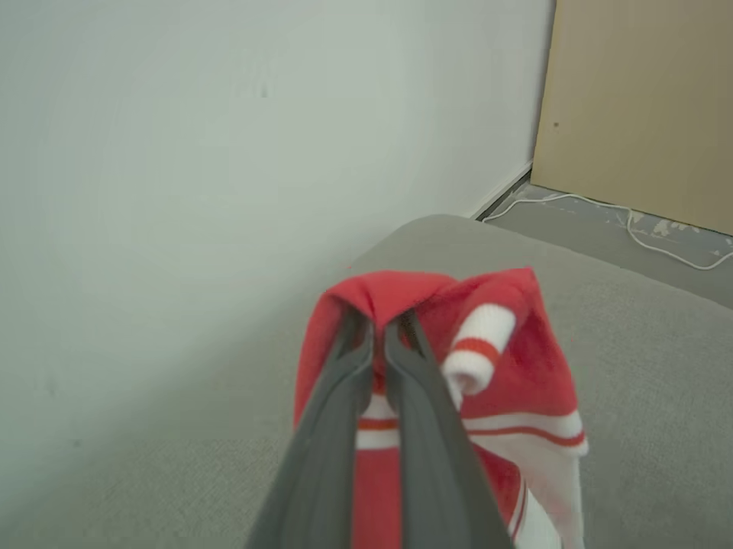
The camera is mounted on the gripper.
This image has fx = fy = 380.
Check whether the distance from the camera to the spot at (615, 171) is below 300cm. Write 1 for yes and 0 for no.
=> 1
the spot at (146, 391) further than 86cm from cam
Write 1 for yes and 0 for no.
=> 0
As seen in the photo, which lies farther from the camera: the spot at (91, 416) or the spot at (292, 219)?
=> spot at (292, 219)
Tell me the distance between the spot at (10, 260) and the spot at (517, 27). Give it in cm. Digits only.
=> 104.8
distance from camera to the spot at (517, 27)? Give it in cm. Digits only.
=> 86.2
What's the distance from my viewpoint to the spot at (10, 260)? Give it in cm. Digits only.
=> 33.8
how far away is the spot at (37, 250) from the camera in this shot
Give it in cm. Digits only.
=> 35.0
